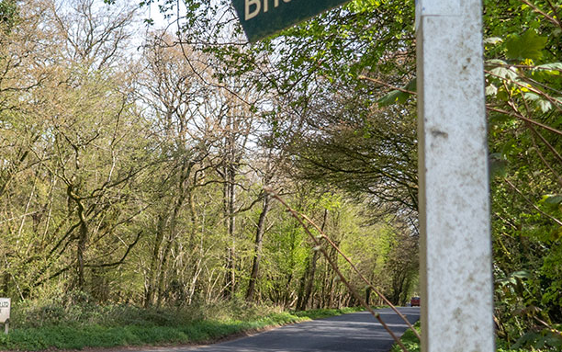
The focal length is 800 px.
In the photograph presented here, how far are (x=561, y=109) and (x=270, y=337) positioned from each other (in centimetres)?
2537

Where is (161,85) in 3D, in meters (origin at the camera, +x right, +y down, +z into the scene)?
(-3.89, -2.92, 25.42)

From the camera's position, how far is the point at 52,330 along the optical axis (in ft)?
68.5

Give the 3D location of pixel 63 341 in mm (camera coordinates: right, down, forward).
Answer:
(-5484, 4145, 20098)

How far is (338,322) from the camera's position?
40.6 meters

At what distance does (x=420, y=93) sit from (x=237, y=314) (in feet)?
106

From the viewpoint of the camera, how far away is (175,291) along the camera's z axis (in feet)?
90.8

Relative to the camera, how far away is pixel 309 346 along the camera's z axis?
23.9 meters

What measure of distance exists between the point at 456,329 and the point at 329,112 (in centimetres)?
1664

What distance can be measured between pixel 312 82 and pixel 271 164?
712 inches

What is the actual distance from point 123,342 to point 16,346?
3138mm

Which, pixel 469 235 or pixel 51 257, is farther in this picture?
pixel 51 257

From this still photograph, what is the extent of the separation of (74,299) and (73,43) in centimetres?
775

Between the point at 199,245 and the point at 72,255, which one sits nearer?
the point at 72,255

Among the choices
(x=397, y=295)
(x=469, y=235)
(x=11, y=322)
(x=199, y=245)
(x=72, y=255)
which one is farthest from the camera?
(x=397, y=295)

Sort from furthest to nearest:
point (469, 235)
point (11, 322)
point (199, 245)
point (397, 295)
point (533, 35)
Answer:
point (397, 295), point (199, 245), point (11, 322), point (533, 35), point (469, 235)

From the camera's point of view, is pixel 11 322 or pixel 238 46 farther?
pixel 11 322

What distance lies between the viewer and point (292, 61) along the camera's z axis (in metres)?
7.84

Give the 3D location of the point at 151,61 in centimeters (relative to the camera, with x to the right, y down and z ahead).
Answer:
(-406, -360, 2458)

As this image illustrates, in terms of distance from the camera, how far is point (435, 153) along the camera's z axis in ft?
3.74

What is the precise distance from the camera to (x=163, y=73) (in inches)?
975

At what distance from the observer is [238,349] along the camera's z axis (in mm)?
21855

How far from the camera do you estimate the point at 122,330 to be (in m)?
22.2
